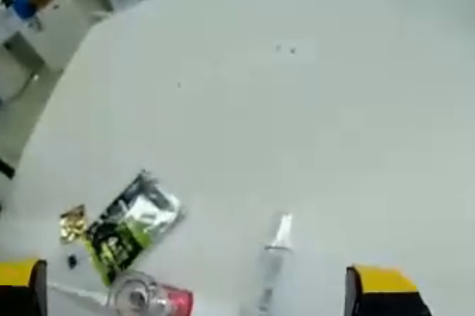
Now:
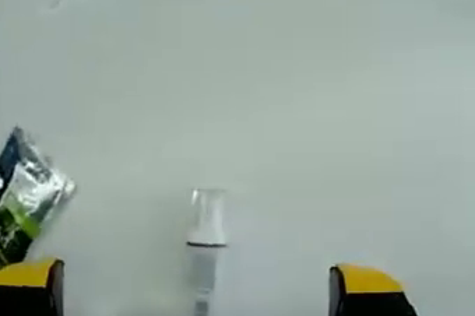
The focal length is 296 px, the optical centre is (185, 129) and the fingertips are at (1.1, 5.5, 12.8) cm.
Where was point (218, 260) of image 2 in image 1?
[284, 261]
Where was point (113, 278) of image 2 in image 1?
[206, 277]
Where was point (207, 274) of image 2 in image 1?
[275, 272]
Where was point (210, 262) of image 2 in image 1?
[278, 263]
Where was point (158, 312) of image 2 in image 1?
[236, 302]
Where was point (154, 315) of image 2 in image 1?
[232, 303]
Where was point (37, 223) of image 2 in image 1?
[150, 236]
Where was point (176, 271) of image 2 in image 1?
[255, 275]
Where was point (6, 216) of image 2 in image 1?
[124, 230]
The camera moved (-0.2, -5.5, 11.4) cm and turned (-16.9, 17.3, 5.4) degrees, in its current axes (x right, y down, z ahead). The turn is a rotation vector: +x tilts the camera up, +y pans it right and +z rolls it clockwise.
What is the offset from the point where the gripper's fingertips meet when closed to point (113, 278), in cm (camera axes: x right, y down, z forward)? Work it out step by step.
Same point in image 1: (206, 277)
Lens distortion: significant, but it mostly cancels in the depth
Without the rotation = (206, 277) rotated by (16.9, -17.3, -5.4) degrees = (126, 182)
Disparity in y = 182 − 278 = -96 px
Pixels from centre = 182 − 129 = 53 px
Depth = (focal length × move down − pixels from centre × move ahead) ÷ disparity = (296 × (-5.5) − 53 × 11.4) ÷ (-96) = (-1628 − 604.2) ÷ (-96) = -2232.2 ÷ (-96) = 23.3 cm
Right of the camera ≈ -6.3 cm
Down from the camera ≈ 13.3 cm
Offset = (right, down, depth) − fingertips = (-6.3, 13.3, 23.3) − (1.1, 5.5, 12.8) = (-7.4, 7.8, 10.5) cm
Would the fingertips close on that exact spot? no
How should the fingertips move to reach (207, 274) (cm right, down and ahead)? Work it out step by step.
Same point in image 1: (275, 272)
Lens distortion: significant, but it mostly cancels in the depth
Without the rotation = (275, 272) rotated by (16.9, -17.3, -5.4) degrees = (186, 167)
Disparity in y = 167 − 274 = -107 px
Pixels from centre = 167 − 129 = 38 px
Depth = (focal length × move down − pixels from centre × move ahead) ÷ disparity = (296 × (-5.5) − 38 × 11.4) ÷ (-107) = (-1628 − 433.2) ÷ (-107) = -2061.2 ÷ (-107) = 19.3 cm
Right of the camera ≈ 1.6 cm
Down from the camera ≈ 10.4 cm
Offset = (right, down, depth) − fingertips = (1.6, 10.4, 19.3) − (1.1, 5.5, 12.8) = (0.5, 4.9, 6.5) cm
Would the fingertips close on that exact spot? no
